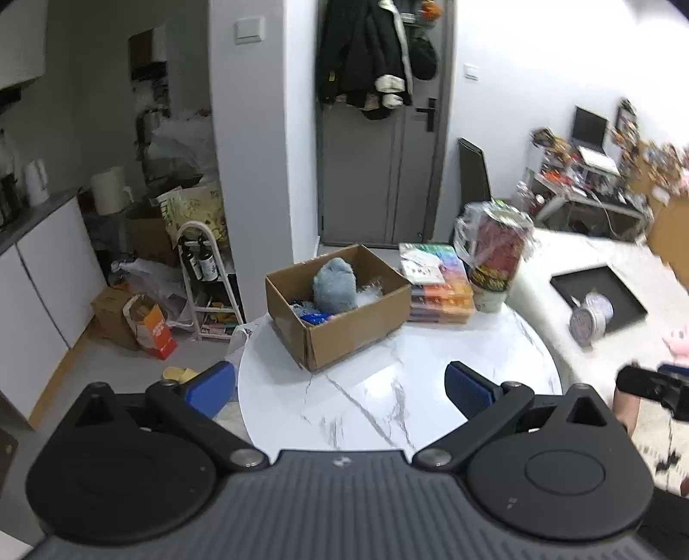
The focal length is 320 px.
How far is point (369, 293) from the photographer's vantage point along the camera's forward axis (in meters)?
0.588

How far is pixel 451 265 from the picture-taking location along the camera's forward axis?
0.654m

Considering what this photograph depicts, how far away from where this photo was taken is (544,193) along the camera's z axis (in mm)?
1665

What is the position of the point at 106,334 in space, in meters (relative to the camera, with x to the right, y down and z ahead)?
(-1.280, 0.252, 1.397)

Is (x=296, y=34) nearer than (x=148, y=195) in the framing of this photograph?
Yes

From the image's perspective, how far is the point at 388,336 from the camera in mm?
569

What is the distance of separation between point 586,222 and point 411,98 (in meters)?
1.582

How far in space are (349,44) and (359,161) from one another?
2.472 ft

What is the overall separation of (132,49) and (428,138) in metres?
2.005

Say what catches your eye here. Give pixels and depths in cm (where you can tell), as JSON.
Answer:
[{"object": "pink plush", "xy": [677, 345]}, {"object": "round white marble table", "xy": [388, 409], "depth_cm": 44.5}, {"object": "open cardboard box", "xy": [358, 319], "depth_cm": 48.3}, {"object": "grey-blue plush toy", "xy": [335, 284], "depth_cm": 54.8}]

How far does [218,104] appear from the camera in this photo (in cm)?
86.5

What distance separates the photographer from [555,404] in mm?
76

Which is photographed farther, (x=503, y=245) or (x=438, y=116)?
(x=438, y=116)

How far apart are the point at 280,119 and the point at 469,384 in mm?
1008

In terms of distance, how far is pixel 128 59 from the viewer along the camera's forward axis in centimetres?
126.1

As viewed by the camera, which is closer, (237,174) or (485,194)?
(237,174)

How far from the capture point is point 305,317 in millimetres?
535

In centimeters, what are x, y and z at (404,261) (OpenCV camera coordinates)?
(12.9, -5.5, 64.5)
